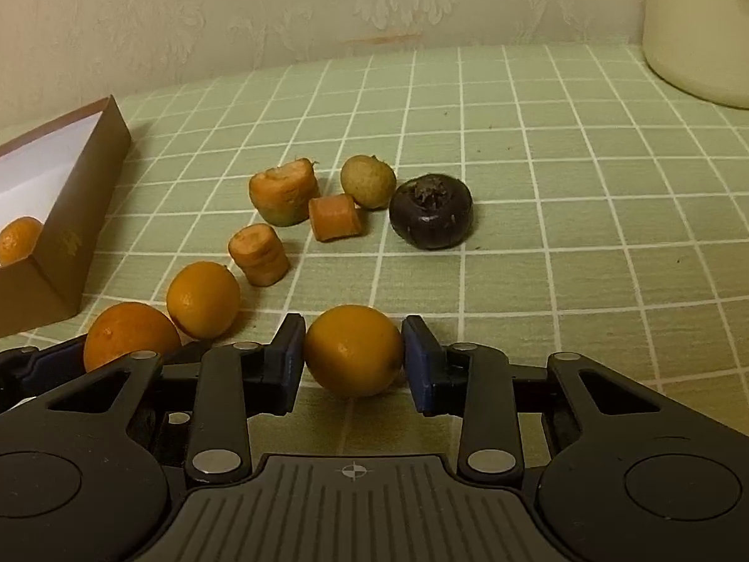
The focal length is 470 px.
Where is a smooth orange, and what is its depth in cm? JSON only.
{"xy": [353, 348], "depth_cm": 12.7}
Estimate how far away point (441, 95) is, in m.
0.326
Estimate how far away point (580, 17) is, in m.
0.367
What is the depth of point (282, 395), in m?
0.097
